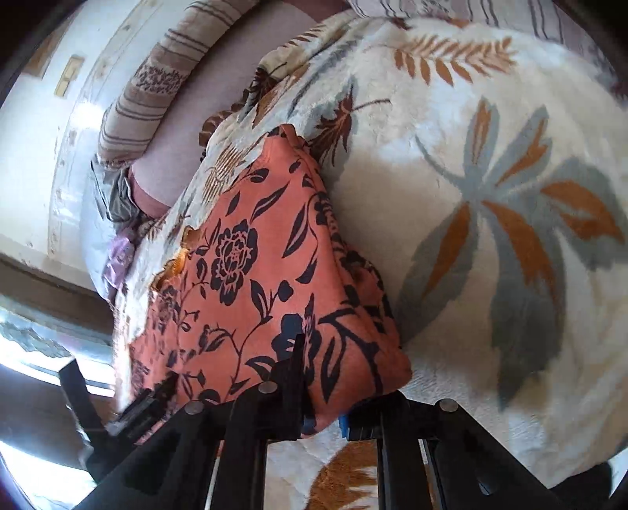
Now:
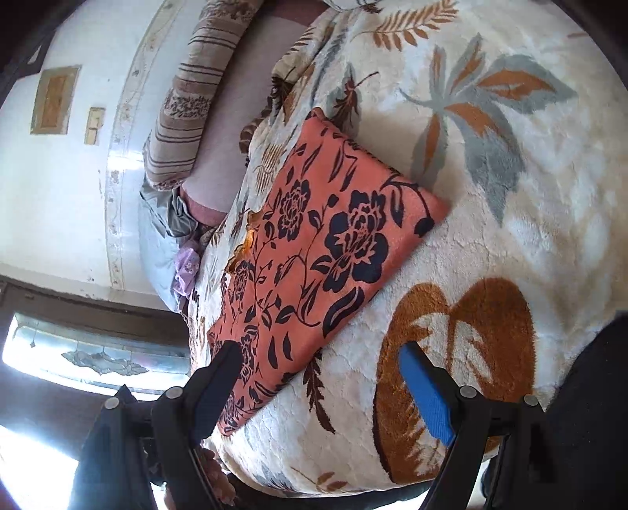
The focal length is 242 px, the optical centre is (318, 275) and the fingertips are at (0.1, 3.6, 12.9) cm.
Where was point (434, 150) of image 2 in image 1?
[452, 262]
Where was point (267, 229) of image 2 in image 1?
[199, 267]
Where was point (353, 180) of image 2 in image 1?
[315, 276]
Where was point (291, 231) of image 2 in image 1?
[225, 290]
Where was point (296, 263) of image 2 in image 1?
[227, 344]
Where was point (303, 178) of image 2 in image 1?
[252, 225]
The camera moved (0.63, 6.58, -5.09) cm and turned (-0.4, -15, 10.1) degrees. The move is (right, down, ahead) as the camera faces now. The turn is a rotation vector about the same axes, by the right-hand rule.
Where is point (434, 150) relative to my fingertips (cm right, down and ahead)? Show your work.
In image 1: (452, 262)
Lens distortion: too large to triangulate
Depth ≈ 13.3 cm
Right of the camera ≈ 7.8 cm
Down from the camera ≈ -8.5 cm
From the fingertips = (right, down, depth) - fingertips = (7.8, -8.5, 13.3) - (0.1, 3.6, 12.9) = (7.7, -12.1, 0.4) cm
Between the fingers? no
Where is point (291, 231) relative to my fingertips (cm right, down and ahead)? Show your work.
In image 1: (225, 290)
Lens distortion: small
Corrected for the turn = (225, 290) rotated by (0.4, 15, -10.1) degrees = (296, 297)
Parallax in y = 297 - 231 = 66 px
Pixels from centre = 297 - 275 = 22 px
Depth = (focal length * move down - pixels from centre * move ahead) / parallax = (242 * 6.58 - 22 * (-5.09)) / 66 = (1592.36 - (-111.98)) / 66 = 1704.34 / 66 = 25.8 cm
Right of the camera ≈ -3.0 cm
Down from the camera ≈ -4.8 cm
From the fingertips = (right, down, depth) - fingertips = (-3.0, -4.8, 25.8) - (0.1, 3.6, 12.9) = (-3.1, -8.4, 12.9) cm
Between the fingers? no
